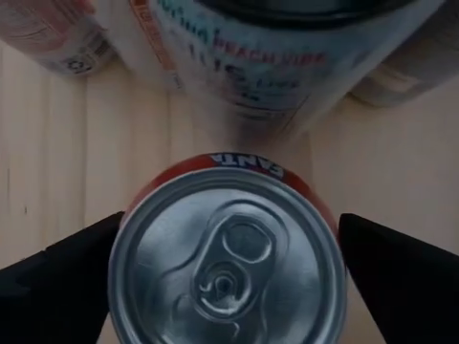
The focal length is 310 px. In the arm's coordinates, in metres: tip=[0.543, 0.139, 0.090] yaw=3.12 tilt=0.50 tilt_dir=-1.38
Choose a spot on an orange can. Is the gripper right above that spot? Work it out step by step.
Orange can: at (228, 263)
Spot straight below the gripper: (239, 228)
Error right in the picture ~ -0.003 m
Error up in the picture ~ -0.008 m
Picture right, in the arm's axes = (cos(yaw), sin(yaw)) = (cos(3.12), sin(3.12)) = (-1.000, 0.022)
Picture up, in the arm's axes = (-sin(yaw), cos(yaw)) = (-0.022, -1.000)
Move = error right * picture right + error up * picture up = -0.003 * (-1.000, 0.022) + (-0.008) * (-0.022, -1.000) = (0.003, 0.008) m
Goal = tip + move = (0.543, 0.139) + (0.003, 0.008) = (0.546, 0.147) m
Length of the move = sqrt(0.003**2 + 0.008**2) = 0.009 m
Lined up (within 0.02 m)? 0.009 < 0.02, so yes
